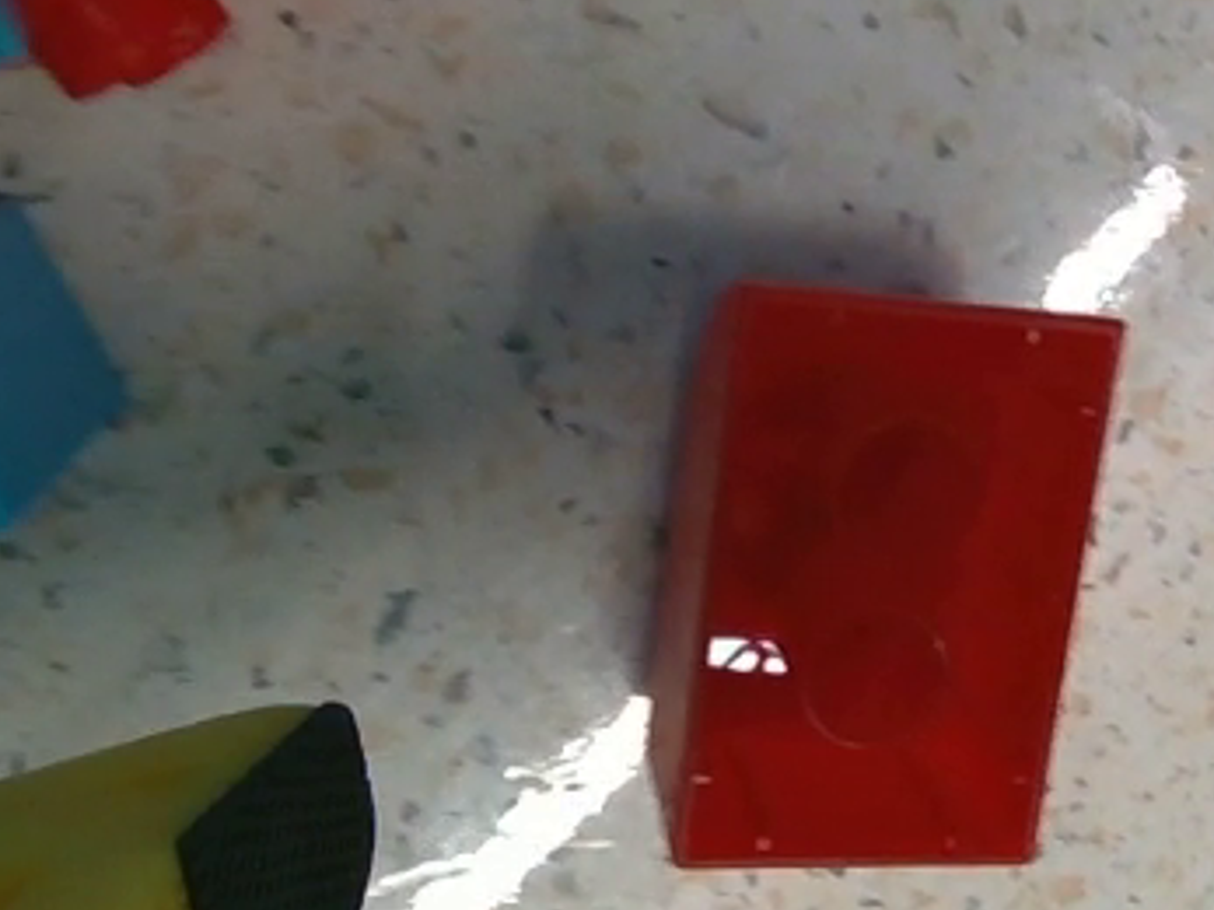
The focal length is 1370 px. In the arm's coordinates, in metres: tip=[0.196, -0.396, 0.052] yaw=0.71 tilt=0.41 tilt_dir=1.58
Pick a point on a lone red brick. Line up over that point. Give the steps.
Lone red brick: pixel (883, 582)
Going straight down, the gripper lands at: (769, 665)
Error right in the picture ≈ 0.010 m
Error up in the picture ≈ 0.006 m
Picture right, in the arm's axes = (cos(yaw), sin(yaw)) = (cos(0.71), sin(0.71)) = (0.758, 0.652)
Picture up, in the arm's axes = (-sin(yaw), cos(yaw)) = (-0.652, 0.758)
Move = error right × picture right + error up × picture up = 0.010 × (0.758, 0.652) + 0.006 × (-0.652, 0.758) = (0.004, 0.011) m
Goal = tip + move = (0.196, -0.396) + (0.004, 0.011) = (0.200, -0.385) m
Distance to move = √(0.004² + 0.011²) = 0.012 m
Already lined up (within 0.02 m)? 0.012 < 0.02, so yes
